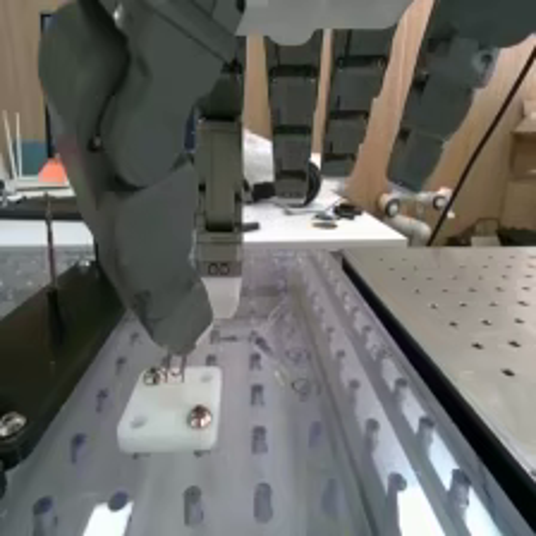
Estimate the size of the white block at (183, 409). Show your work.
Actual size ≈ 3.9 cm
Opposite edges: (124, 411), (217, 408)
Apparent size = √((217 - 124)² + (411 - 408)²) = 93 px
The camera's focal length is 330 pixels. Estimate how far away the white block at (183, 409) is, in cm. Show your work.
Distance = focal length × actual size / apparent size = 330 × 3.9 / 93 = 13.8 cm
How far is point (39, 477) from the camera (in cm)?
11.8
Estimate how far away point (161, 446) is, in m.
0.127
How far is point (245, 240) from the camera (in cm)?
65.1
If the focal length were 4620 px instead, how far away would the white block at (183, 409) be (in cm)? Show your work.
Distance = focal length × actual size / apparent size = 4620 × 3.9 / 93 = 193.7 cm
